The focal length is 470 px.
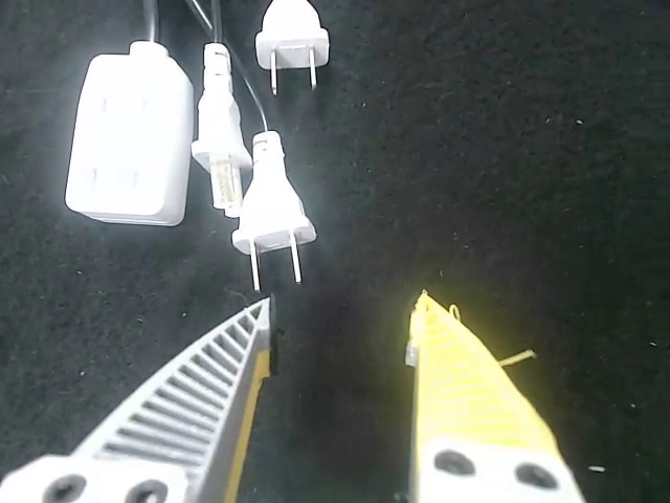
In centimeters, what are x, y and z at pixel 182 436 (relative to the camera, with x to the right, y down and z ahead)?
(-2.4, 3.3, 8.2)

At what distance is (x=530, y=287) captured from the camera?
146 mm

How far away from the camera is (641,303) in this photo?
0.473ft

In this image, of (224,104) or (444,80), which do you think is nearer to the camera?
(224,104)

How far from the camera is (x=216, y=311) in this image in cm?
14.6

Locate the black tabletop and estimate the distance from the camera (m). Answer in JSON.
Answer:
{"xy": [503, 157], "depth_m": 0.156}

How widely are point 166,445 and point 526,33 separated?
0.170 m

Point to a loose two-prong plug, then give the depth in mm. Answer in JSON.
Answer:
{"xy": [270, 204], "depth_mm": 142}

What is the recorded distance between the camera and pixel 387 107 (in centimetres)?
16.2

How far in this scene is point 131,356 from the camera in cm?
14.4

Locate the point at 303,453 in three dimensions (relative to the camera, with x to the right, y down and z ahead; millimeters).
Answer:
(-6, 60, 137)

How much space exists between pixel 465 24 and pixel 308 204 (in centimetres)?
8.6

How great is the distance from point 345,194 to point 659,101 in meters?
0.110

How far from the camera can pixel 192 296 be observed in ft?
0.485

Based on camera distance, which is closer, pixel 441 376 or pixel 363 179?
pixel 441 376

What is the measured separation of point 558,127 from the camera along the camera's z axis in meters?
0.159

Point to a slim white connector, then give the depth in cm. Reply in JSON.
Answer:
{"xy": [218, 130], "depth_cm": 13.8}

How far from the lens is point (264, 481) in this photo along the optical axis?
0.135m

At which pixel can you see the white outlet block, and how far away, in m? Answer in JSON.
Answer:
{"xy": [127, 126], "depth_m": 0.140}

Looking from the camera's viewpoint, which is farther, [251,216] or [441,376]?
[251,216]
